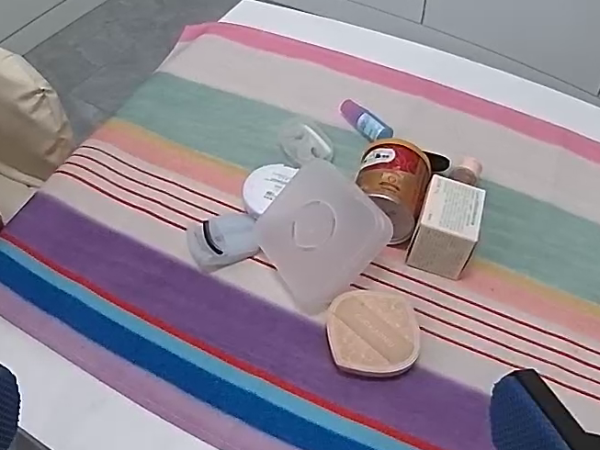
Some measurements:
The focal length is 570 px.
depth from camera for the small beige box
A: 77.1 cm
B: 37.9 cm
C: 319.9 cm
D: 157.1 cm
B
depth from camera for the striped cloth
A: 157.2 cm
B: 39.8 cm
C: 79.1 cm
B
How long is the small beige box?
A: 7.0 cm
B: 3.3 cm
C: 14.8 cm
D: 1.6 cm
A
